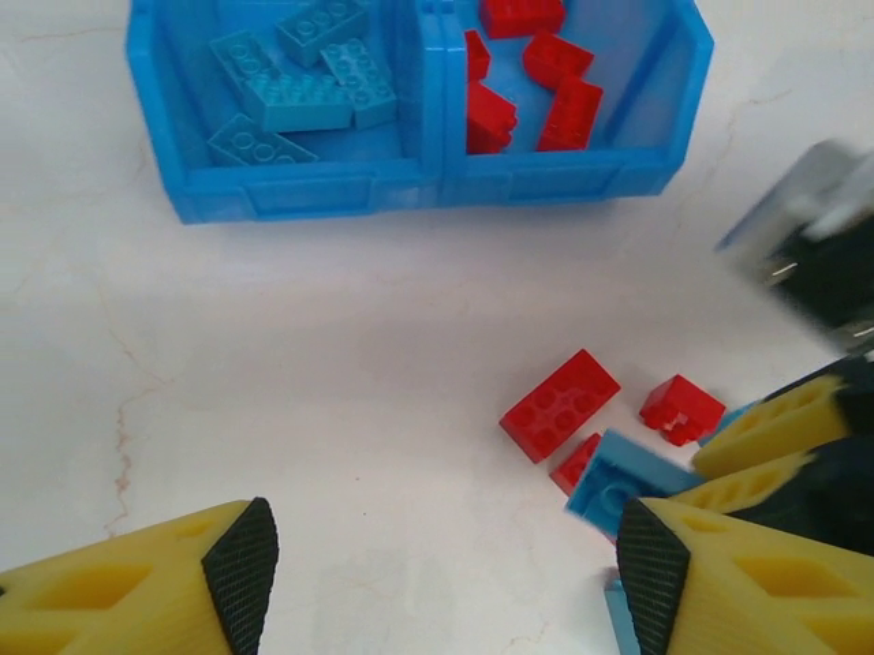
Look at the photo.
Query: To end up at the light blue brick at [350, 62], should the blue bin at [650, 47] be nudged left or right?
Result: left
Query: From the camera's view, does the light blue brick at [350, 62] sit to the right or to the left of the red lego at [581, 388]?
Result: left
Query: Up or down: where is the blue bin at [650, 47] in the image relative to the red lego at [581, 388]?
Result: up
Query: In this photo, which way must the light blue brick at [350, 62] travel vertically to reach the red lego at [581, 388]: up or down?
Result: down
